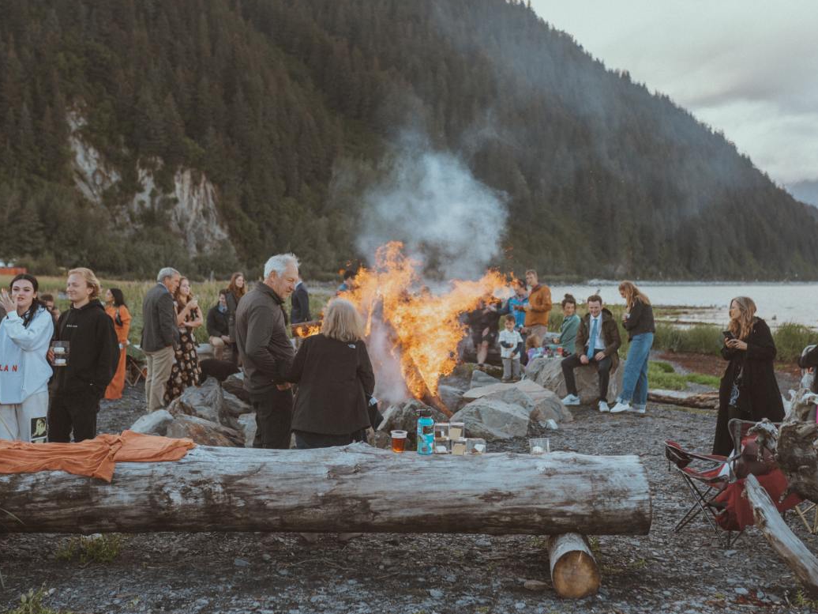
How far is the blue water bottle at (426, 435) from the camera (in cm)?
594.9
